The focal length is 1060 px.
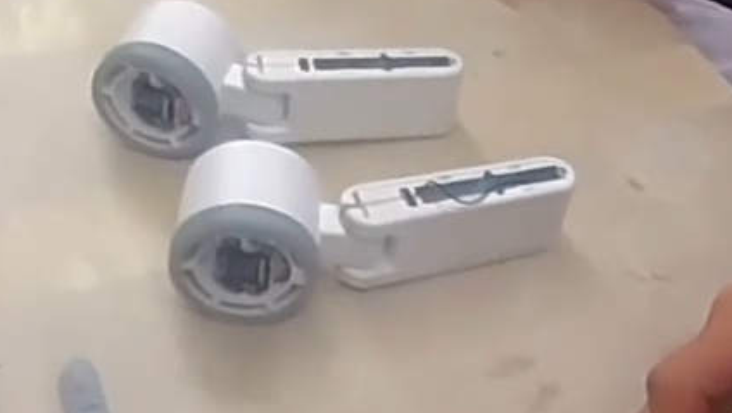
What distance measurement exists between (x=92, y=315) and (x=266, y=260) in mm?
72

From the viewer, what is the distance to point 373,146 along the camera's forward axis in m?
0.52

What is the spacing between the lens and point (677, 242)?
46.8 cm

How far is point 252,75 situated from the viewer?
48.2 centimetres

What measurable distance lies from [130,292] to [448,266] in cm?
13.0

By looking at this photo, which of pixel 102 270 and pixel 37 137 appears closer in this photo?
pixel 102 270

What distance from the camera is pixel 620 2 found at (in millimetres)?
623

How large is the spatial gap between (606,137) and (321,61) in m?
0.14

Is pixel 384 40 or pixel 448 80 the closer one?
pixel 448 80

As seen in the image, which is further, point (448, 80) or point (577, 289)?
point (448, 80)

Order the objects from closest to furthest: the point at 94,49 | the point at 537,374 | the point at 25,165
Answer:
the point at 537,374, the point at 25,165, the point at 94,49

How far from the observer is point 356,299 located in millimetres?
439

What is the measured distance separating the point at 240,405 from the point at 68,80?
21.9cm

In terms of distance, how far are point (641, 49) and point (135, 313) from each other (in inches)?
12.44

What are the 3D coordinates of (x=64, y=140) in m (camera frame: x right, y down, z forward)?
(-0.141, -0.031, 0.507)

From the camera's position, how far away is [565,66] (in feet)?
1.83

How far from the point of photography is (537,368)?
1.367 ft

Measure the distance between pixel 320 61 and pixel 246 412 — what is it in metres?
0.17

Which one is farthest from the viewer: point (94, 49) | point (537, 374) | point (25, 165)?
point (94, 49)

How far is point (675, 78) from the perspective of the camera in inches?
21.83

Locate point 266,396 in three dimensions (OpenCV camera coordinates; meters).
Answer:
(-0.037, 0.071, 0.401)

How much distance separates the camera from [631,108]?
530mm

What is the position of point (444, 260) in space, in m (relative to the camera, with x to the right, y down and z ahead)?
(0.033, 0.022, 0.444)
